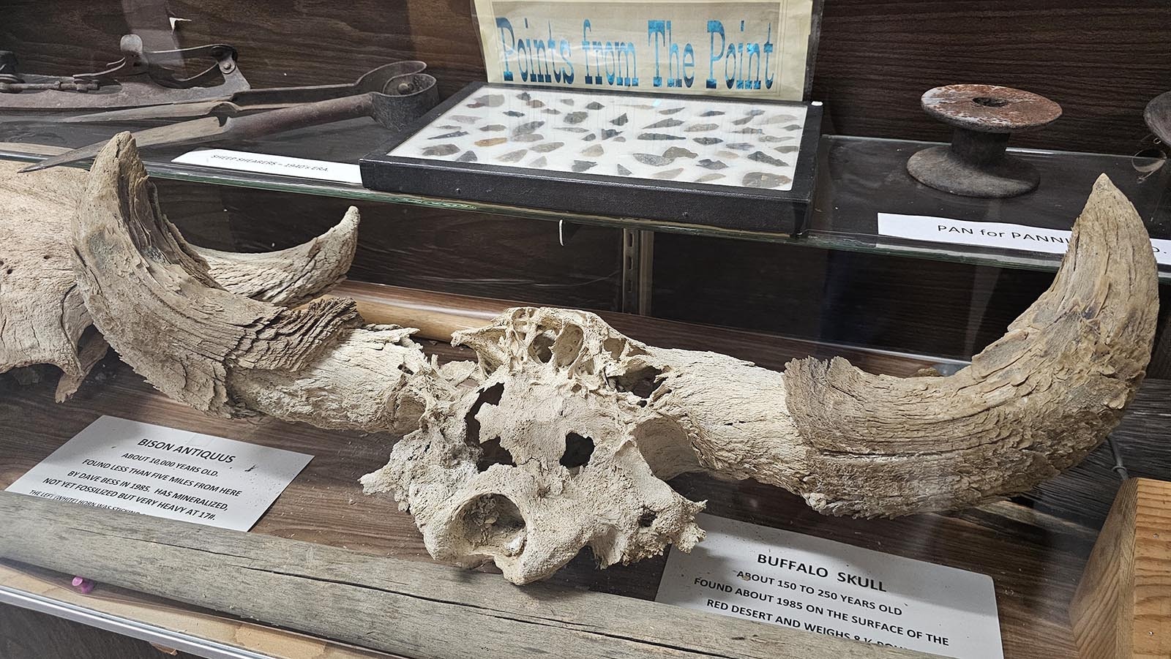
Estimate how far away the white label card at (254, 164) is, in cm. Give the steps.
Opposite edges: (179, 155), (361, 176)
True size ≈ 24.4 cm
Size in pixels = √((361 - 179)² + (176 - 155)²) = 183 px
Focal length ≈ 860 px
Distance from the camera = focal length · true size / size in pixels = 860 · 24.4 / 183 = 114.7 cm
